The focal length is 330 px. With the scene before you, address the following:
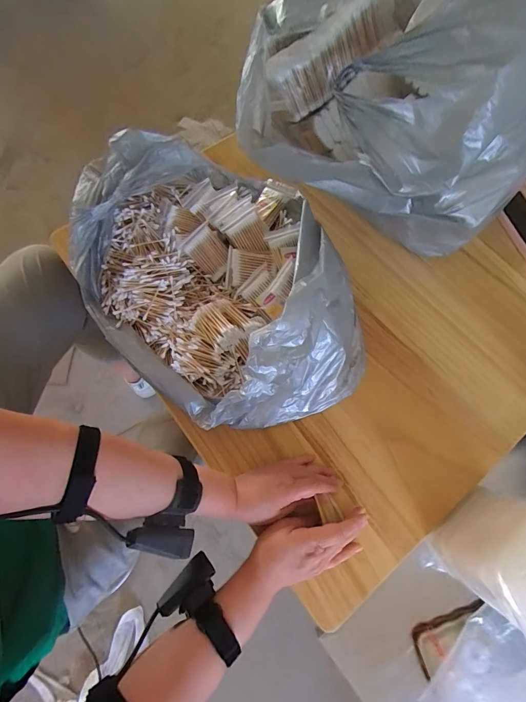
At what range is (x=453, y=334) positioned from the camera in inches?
22.62

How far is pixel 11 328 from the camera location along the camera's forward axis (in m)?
0.617

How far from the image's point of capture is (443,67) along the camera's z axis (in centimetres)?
43.4

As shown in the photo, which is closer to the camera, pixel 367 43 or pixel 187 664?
pixel 187 664

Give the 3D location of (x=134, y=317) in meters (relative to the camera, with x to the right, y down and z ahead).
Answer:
(-0.207, -0.053, 0.534)

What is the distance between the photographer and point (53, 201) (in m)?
1.352

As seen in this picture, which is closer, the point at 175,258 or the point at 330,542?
the point at 330,542

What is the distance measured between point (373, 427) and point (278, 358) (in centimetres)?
22.8

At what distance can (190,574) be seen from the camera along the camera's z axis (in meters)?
0.390

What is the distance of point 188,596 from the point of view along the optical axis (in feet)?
1.213

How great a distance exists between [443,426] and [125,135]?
0.689 meters

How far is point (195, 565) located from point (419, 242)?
592 millimetres

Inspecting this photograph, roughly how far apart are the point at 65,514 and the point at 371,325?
480mm

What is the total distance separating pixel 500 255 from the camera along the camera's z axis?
607mm

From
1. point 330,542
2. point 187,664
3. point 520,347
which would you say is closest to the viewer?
point 187,664

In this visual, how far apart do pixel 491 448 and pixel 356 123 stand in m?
0.515

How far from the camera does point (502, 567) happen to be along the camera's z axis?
0.332 meters

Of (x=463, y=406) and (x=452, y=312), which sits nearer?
(x=463, y=406)

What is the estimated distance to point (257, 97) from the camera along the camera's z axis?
1.684 feet

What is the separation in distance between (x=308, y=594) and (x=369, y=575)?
0.085 metres

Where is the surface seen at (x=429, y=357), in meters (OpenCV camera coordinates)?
(0.283, 0.011, 0.562)

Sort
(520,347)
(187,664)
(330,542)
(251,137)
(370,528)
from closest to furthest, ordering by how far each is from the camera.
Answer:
(187,664)
(330,542)
(370,528)
(251,137)
(520,347)

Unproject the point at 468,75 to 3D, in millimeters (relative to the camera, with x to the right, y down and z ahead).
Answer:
(262, -351, 422)
